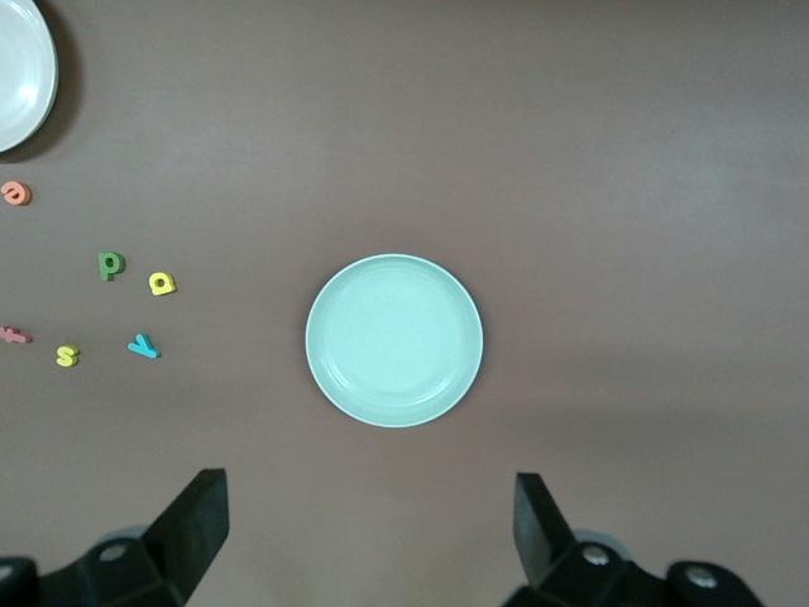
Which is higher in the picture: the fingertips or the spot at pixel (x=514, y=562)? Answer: the fingertips
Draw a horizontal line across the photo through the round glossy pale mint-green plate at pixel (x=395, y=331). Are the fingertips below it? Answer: yes
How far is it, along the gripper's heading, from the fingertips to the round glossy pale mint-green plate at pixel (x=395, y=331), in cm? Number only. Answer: 40.2
